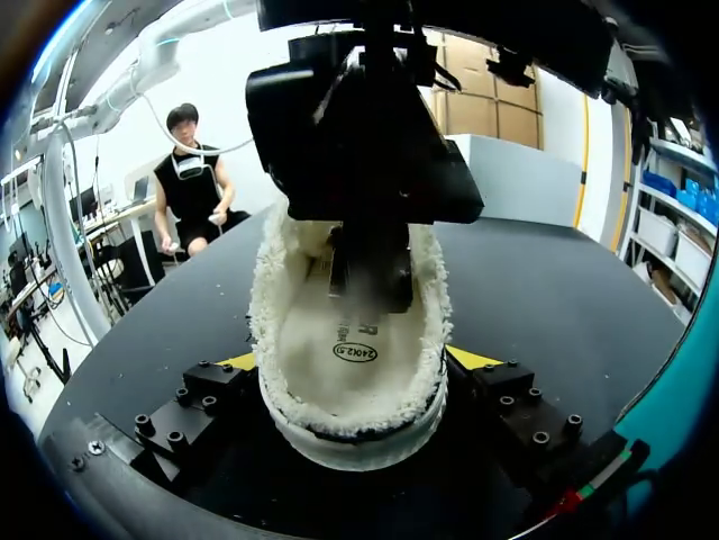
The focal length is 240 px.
In this photo, of the point at (545, 365) and the point at (488, 90), the more distant one is the point at (488, 90).
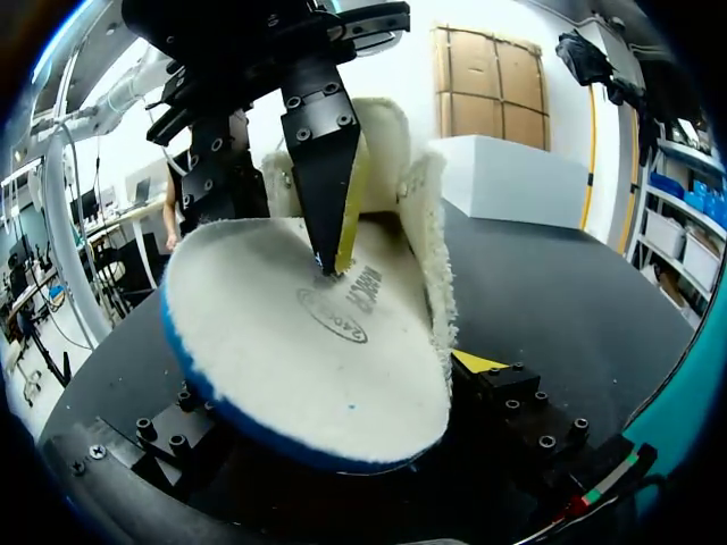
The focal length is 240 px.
In this photo, of the point at (492, 303) and the point at (352, 73), the more distant one is the point at (352, 73).
